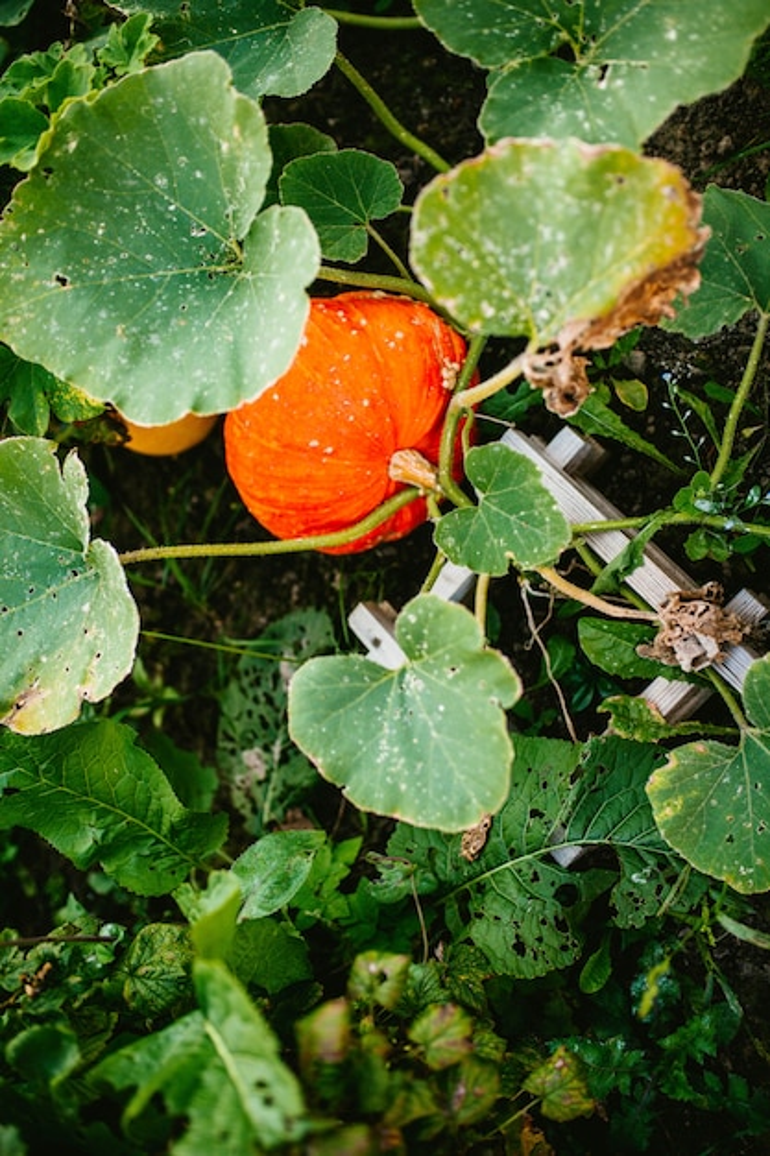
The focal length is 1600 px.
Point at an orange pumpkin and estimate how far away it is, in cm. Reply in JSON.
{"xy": [346, 418], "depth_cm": 120.9}
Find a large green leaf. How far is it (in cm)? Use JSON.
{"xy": [553, 237], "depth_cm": 98.7}
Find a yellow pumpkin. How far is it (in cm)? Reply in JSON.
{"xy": [168, 434], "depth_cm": 144.4}
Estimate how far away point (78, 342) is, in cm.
112.7
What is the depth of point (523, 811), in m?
1.251
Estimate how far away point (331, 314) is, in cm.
122.7
